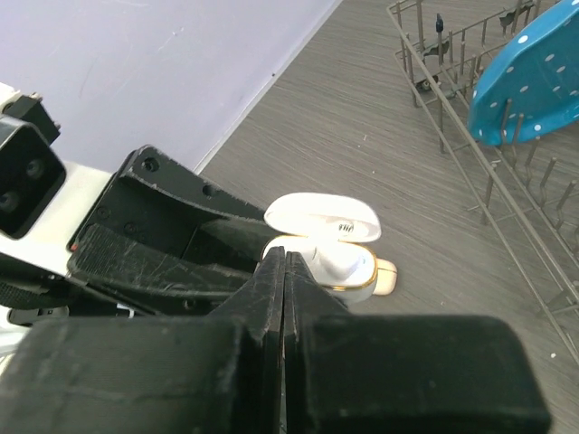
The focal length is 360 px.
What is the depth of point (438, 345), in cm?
3.2
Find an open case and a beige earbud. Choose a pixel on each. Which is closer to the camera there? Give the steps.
Open case: pixel (348, 271), depth ≈ 15.0 cm
Beige earbud: pixel (387, 277), depth ≈ 43.0 cm
Depths: 15.0 < 43.0
Closer: open case
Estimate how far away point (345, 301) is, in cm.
15.8
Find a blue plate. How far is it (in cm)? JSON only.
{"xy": [534, 72], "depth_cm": 32.6}
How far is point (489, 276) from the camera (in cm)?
40.7
